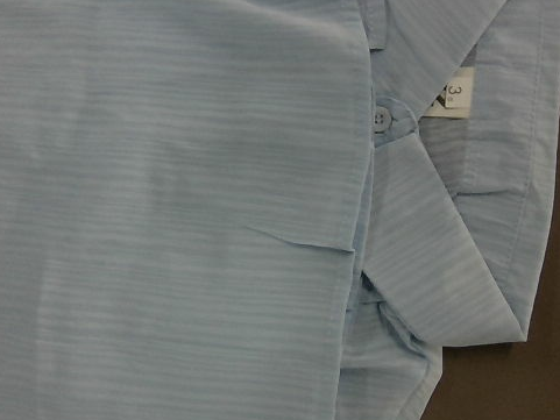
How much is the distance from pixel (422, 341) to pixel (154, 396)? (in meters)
0.136

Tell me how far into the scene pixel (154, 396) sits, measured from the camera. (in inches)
10.9

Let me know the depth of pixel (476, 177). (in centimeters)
24.9

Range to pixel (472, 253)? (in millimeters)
248

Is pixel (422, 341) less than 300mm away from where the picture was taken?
yes

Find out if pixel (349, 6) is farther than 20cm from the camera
yes

